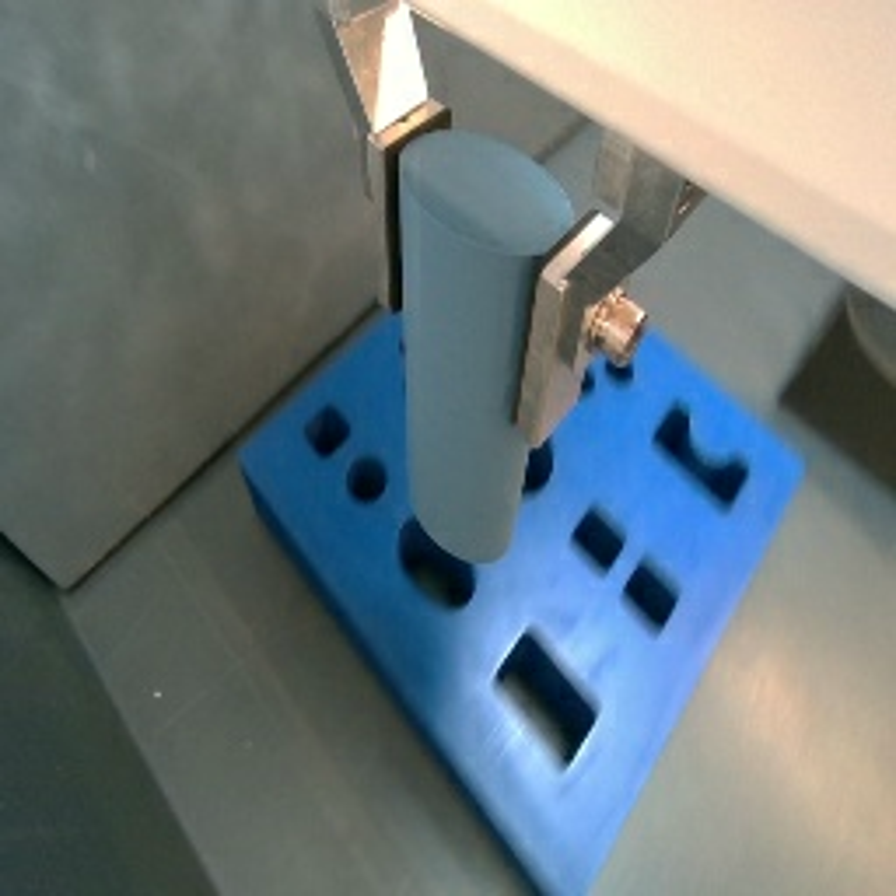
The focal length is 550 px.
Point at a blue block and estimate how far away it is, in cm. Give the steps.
Pixel: (551, 677)
Endpoints: (390, 687), (723, 392)
Apparent size = sqrt((723 - 390)^2 + (687 - 392)^2) = 445 px
Physical size: about 23.4 cm
Depth = focal length * physical size / apparent size = 550 * 23.4 / 445 = 28.9 cm
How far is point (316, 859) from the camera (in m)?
0.26
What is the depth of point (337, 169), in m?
0.38
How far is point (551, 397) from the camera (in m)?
0.13
